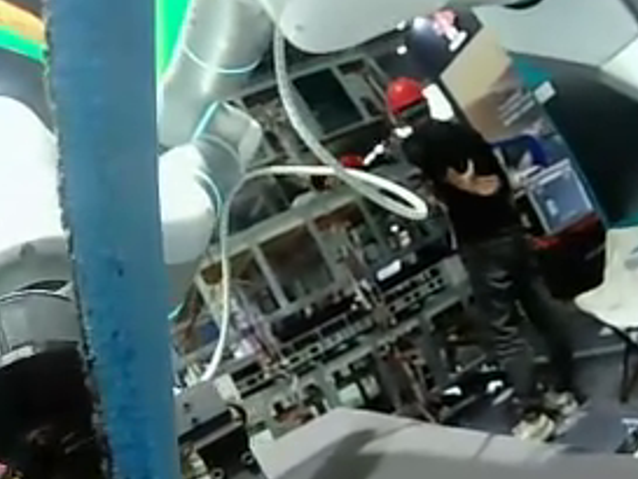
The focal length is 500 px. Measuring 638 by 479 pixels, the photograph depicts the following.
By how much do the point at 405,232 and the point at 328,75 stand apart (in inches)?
38.38

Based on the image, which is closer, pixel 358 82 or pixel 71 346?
pixel 71 346

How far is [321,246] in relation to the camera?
8.224 feet

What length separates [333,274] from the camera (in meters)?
2.508

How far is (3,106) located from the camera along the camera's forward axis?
283mm

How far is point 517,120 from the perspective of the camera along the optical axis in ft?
18.808

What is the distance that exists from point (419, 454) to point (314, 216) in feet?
6.641

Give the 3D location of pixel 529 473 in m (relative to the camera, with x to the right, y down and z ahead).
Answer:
(0.183, 0.174, 0.349)

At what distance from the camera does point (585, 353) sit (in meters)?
2.554

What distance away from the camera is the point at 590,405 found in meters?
1.947

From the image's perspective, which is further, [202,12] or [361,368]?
[361,368]

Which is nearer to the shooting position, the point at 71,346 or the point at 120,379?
the point at 120,379

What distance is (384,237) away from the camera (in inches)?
109.68

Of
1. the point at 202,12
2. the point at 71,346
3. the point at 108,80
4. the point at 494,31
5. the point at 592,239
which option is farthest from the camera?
the point at 592,239

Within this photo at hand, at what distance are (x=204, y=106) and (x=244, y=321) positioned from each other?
75.41 inches

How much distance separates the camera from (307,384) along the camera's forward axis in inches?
91.15

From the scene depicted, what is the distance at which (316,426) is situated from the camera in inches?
33.94

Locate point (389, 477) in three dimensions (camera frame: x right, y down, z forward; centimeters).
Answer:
(8.3, 24.3, 47.6)

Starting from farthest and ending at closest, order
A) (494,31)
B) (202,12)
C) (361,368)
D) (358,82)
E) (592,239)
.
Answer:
1. (592,239)
2. (358,82)
3. (361,368)
4. (494,31)
5. (202,12)

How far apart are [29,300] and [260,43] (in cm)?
38.8

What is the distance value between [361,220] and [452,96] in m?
4.319

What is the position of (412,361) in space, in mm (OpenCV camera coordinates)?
(514, 622, 2571)

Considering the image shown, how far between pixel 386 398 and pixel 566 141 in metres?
1.782
